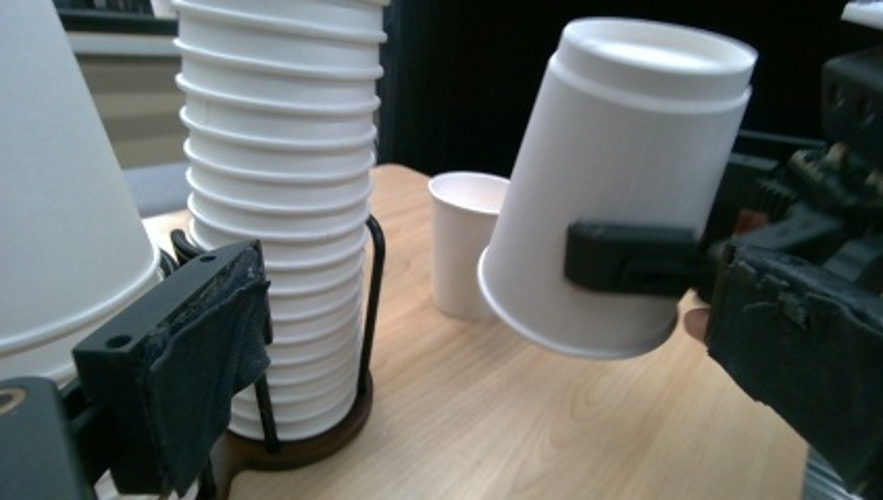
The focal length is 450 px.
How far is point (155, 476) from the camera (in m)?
0.063
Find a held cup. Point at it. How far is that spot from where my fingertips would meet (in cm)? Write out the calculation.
Where the fingertips would meet: at (479, 280), depth ≈ 11.4 cm
Held cup: at (625, 188), depth ≈ 14.4 cm
Forward = object depth - fingertip depth = 14.4 - 11.4 = 3.0 cm
Right of the fingertips ≈ 4.9 cm
Down from the fingertips ≈ -2.7 cm
Straight-line distance = √(forward² + right² + down²) = √(3.0² + 4.9² + (-2.7)²) = 6.3 cm
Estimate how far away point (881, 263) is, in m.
0.127
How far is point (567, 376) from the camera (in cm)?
34.5
